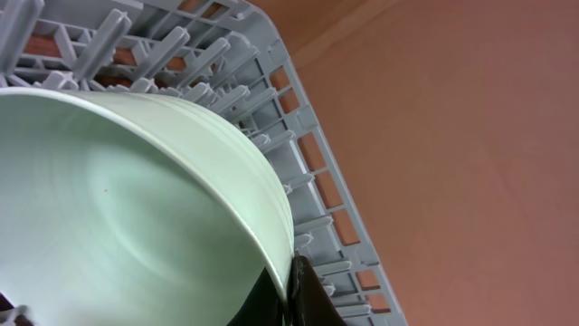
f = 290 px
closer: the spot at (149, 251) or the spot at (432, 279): the spot at (149, 251)
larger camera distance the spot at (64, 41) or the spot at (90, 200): the spot at (64, 41)
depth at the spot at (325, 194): 0.384 metres
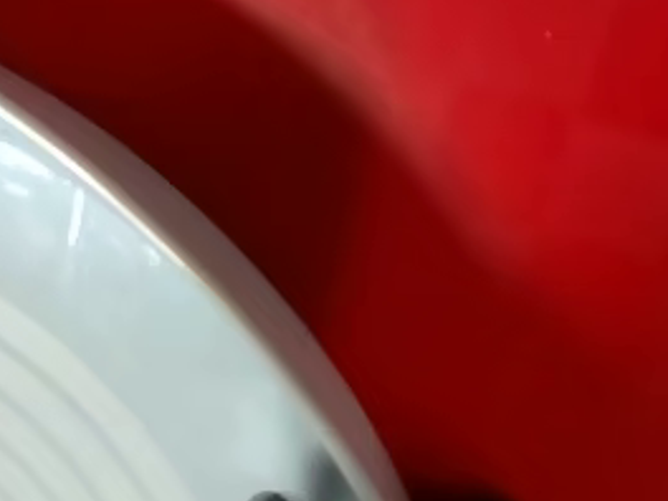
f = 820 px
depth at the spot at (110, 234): 0.087 metres
